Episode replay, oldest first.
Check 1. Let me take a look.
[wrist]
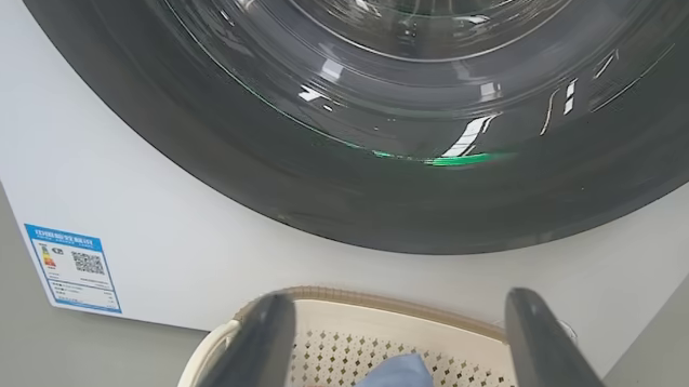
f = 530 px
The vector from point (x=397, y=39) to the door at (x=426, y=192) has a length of 0.108 m.
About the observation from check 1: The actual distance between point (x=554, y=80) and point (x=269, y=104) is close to 0.185 m.
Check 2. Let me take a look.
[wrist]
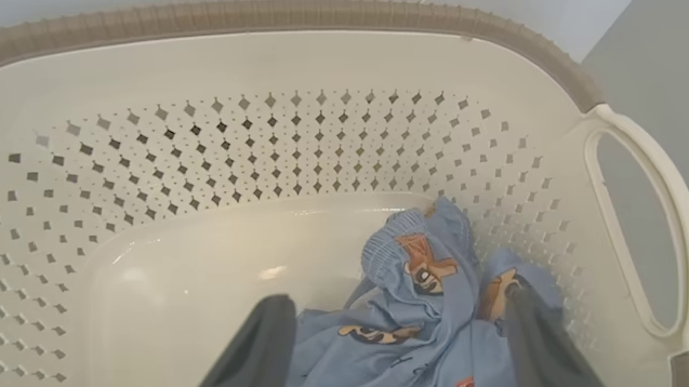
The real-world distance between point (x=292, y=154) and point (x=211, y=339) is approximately 0.119 m.
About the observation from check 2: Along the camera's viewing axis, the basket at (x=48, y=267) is 0.270 m out.
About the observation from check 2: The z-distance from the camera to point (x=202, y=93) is 0.254 m.
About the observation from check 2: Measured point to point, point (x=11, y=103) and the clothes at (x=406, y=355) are 0.194 m apart.
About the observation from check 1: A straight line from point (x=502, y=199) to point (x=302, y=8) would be 0.184 m long.
